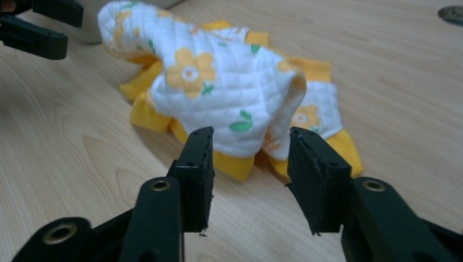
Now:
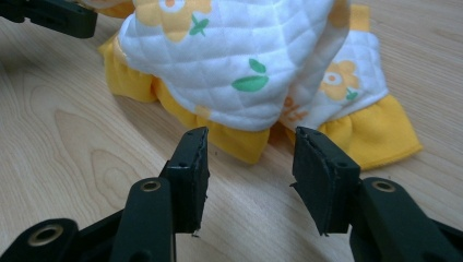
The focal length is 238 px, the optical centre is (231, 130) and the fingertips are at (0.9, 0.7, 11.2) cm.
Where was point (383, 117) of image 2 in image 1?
[338, 146]
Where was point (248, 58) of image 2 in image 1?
[239, 109]
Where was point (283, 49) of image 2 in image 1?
[262, 104]
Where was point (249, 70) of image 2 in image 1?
[240, 117]
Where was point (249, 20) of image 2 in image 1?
[240, 84]
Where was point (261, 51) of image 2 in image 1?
[248, 105]
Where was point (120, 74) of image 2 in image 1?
[148, 115]
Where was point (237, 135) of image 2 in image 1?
[231, 160]
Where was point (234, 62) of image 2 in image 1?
[230, 112]
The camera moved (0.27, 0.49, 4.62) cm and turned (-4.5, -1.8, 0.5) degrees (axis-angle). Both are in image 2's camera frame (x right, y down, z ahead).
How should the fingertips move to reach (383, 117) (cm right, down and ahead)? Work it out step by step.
Match in image 1: (338, 146)
Lens distortion: small
Without the rotation = (338, 146) rotated by (4.5, 1.8, -0.5) degrees = (347, 126)
Disparity in x = 347 - 383 = -36 px
Pixels from centre = 347 - 231 = 116 px
Depth = (focal length * move right - pixels from centre * move ahead) / disparity = (238 * 0.27 - 116 * 4.62) / (-36) = (64.26 - 535.92) / (-36) = -471.66 / (-36) = 13.1 cm
Right of the camera = (x - centre x) * depth / focal length = (383 - 231) * 13.1 / 238 = 8.4 cm
Down from the camera = (y - centre y) * depth / focal length = (117 - 130) * 13.1 / 238 = -0.7 cm
Offset = (right, down, depth) - fingertips = (8.4, -0.7, 13.1) - (0.9, 0.7, 11.2) = (7.5, -1.4, 1.9) cm
Would the fingertips close on that exact spot? no
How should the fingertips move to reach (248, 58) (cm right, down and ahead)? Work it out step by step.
Match in image 1: (239, 109)
Lens distortion: small
Without the rotation = (239, 109) rotated by (4.5, 1.8, -0.5) degrees = (246, 90)
Disparity in y = 90 - 58 = 32 px
Pixels from centre = 90 - 130 = -40 px
Depth = (focal length * move down - pixels from centre * move ahead) / disparity = (238 * 0.49 - (-40) * 4.62) / 32 = (116.62 - (-184.8)) / 32 = 301.42 / 32 = 9.4 cm
Right of the camera = (x - centre x) * depth / focal length = (248 - 231) * 9.4 / 238 = 0.7 cm
Down from the camera = (y - centre y) * depth / focal length = (58 - 130) * 9.4 / 238 = -2.8 cm
Offset = (right, down, depth) - fingertips = (0.7, -2.8, 9.4) - (0.9, 0.7, 11.2) = (-0.2, -3.5, -1.8) cm
Would the fingertips close on that exact spot? no
